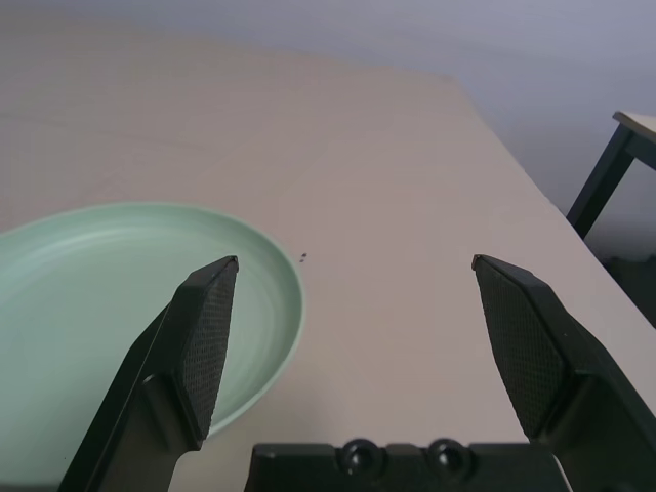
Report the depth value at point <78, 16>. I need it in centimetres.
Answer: 76.0 cm.
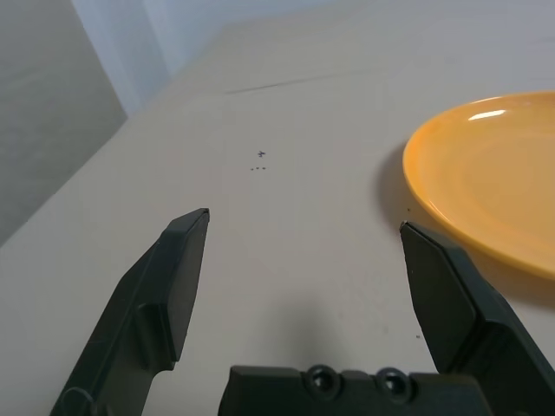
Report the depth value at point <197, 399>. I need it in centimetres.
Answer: 17.3 cm.
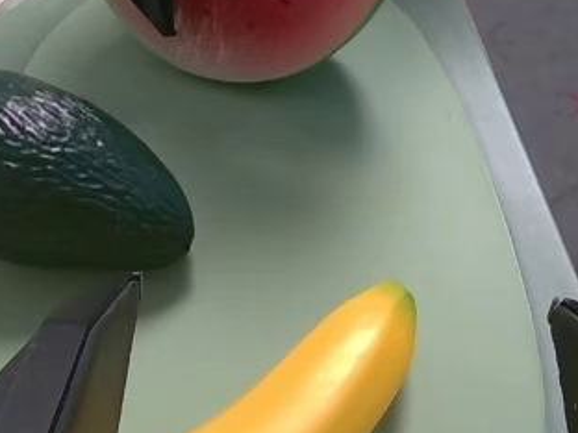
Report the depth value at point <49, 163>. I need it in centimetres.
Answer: 21.8 cm.
